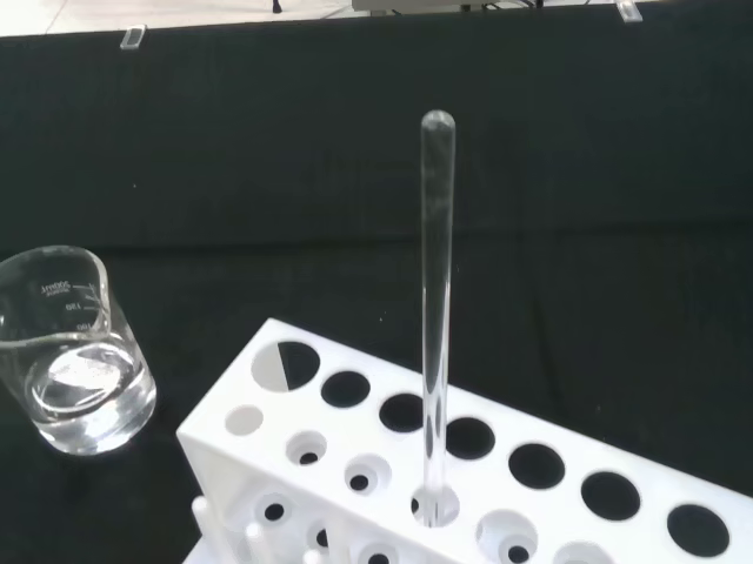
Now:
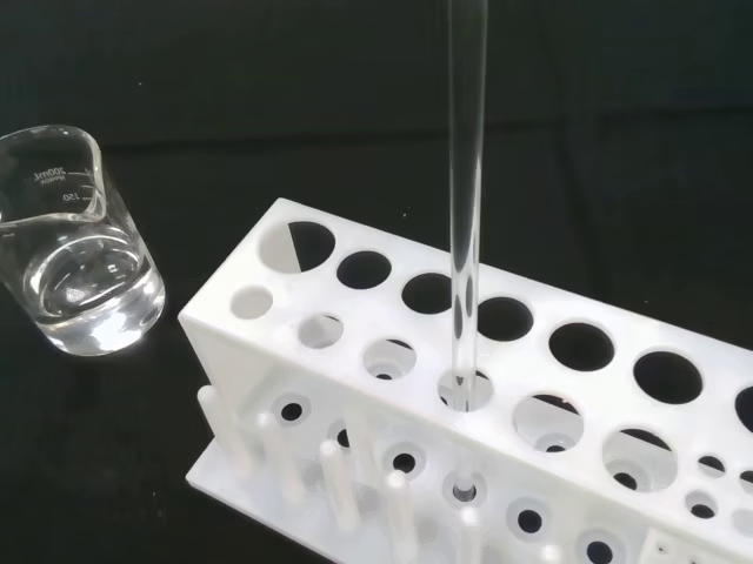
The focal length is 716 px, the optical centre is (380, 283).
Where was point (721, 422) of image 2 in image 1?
[654, 538]
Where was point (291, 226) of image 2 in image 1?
[280, 345]
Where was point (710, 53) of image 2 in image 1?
[655, 172]
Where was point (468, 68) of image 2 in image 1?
[438, 266]
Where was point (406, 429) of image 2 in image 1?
[381, 535]
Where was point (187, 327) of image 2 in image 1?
[184, 441]
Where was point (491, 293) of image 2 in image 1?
[458, 413]
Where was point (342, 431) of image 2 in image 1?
[322, 532]
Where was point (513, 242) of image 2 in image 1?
[479, 348]
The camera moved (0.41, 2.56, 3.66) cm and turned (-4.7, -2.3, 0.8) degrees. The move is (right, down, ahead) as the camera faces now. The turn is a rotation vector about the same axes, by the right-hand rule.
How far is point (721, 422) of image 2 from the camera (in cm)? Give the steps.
In image 1: (654, 538)
Lens distortion: small
With the camera's turn undone = (654, 538) rotated by (4.7, 2.3, -0.8) degrees = (683, 473)
Parallax in y = 473 - 422 = 51 px
Pixels from centre = 473 - 283 = 190 px
Depth = (focal length * move down - pixels from centre * move ahead) / parallax = (716 * 2.56 - 190 * 3.66) / 51 = (1832.96 - 695.4) / 51 = 1137.56 / 51 = 22.3 cm
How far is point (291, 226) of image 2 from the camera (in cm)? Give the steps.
In image 1: (280, 345)
Lens distortion: small
With the camera's turn undone = (280, 345) rotated by (4.7, 2.3, -0.8) degrees = (310, 287)
Parallax in y = 287 - 226 = 61 px
Pixels from centre = 287 - 283 = 4 px
Depth = (focal length * move down - pixels from centre * move ahead) / parallax = (716 * 2.56 - 4 * 3.66) / 61 = (1832.96 - 14.64) / 61 = 1818.32 / 61 = 29.8 cm
